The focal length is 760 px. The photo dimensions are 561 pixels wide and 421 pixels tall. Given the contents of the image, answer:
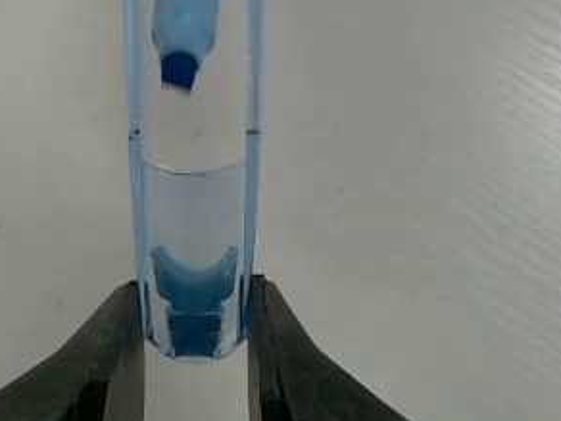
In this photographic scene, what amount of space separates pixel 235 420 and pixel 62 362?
0.507 ft

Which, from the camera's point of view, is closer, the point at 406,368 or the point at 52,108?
the point at 406,368

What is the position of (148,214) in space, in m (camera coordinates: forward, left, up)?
(0.139, 0.024, -0.001)

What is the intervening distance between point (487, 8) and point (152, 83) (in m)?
0.13

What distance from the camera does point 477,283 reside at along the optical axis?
9.23 inches

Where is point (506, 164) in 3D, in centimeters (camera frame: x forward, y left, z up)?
(23.3, -6.7, 1.4)

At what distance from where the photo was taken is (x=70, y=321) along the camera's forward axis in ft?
0.85

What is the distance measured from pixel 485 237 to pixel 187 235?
0.12 metres

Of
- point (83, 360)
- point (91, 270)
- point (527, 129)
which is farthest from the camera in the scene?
point (91, 270)

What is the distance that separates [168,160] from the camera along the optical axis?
0.14 meters

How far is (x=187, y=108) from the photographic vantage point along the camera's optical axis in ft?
0.46

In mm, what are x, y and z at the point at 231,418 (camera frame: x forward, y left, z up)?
(248, 16, -68)

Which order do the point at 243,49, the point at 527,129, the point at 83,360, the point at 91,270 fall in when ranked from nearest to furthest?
the point at 83,360 → the point at 243,49 → the point at 527,129 → the point at 91,270

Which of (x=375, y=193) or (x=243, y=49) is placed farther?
(x=375, y=193)

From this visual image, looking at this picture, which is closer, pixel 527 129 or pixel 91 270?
pixel 527 129

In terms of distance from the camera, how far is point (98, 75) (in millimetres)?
256

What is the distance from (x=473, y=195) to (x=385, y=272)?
0.04 metres

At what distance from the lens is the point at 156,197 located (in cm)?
13.8

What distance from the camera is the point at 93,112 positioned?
25.6 centimetres

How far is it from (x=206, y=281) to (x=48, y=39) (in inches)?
6.15

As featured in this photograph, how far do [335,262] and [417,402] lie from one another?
0.163 ft

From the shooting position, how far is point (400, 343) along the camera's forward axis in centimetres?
23.9

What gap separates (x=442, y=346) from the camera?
236 millimetres
